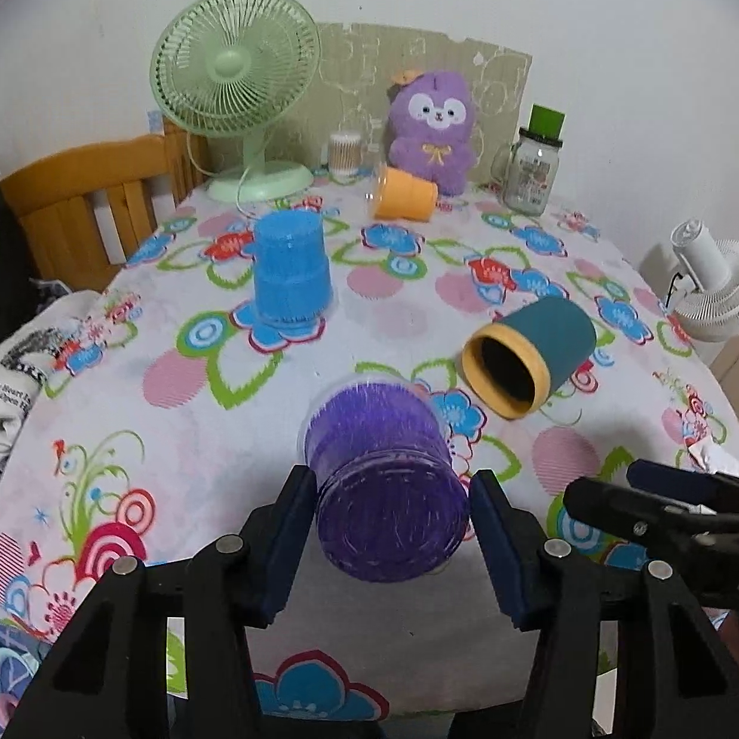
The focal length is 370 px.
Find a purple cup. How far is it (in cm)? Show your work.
Position in the image: (383, 477)
Endpoints: (318, 492), (453, 469)
Size in pixels = √((453 − 318)² + (492 − 469)²) = 137 px
Actual size ≈ 4.4 cm
Depth = focal length × actual size / size in pixels = 370 × 4.4 / 137 = 11.9 cm
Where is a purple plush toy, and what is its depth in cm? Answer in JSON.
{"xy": [434, 130], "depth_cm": 46.7}
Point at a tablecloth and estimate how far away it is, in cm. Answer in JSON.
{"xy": [243, 441], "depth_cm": 21.9}
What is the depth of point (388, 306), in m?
0.322
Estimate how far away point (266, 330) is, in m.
0.287
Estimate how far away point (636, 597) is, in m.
0.058
